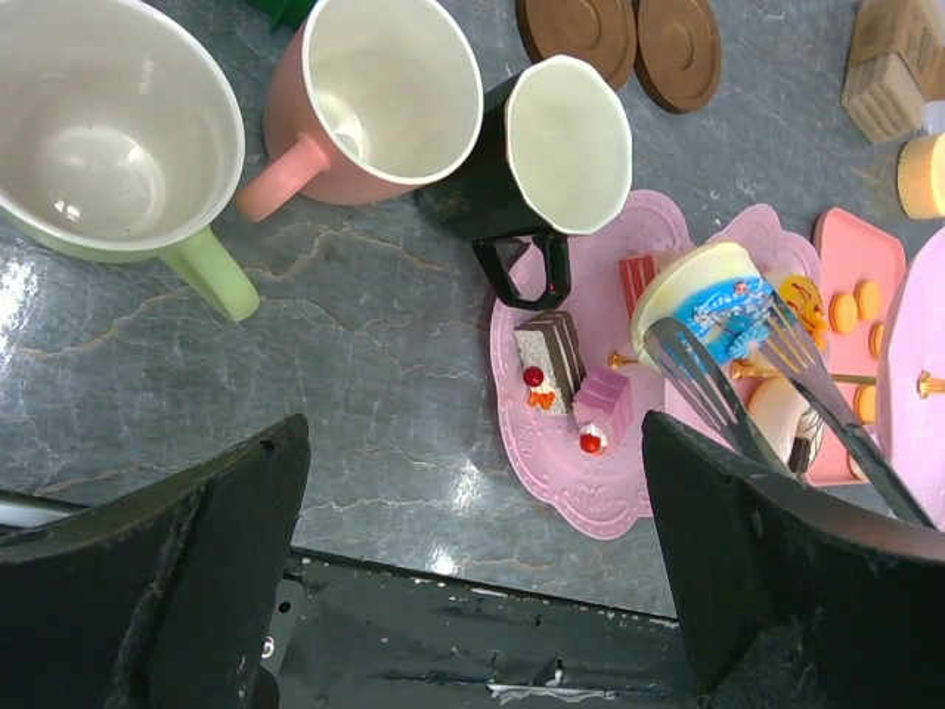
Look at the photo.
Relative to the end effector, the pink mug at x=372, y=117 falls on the left.
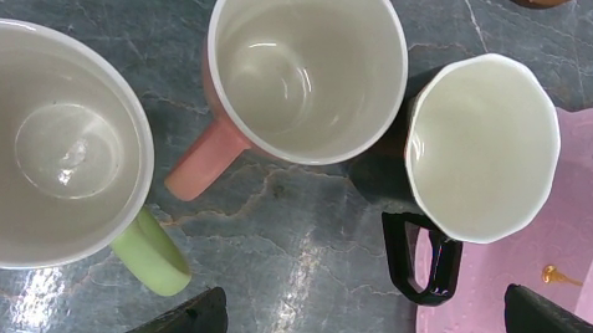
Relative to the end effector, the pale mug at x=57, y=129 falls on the left.
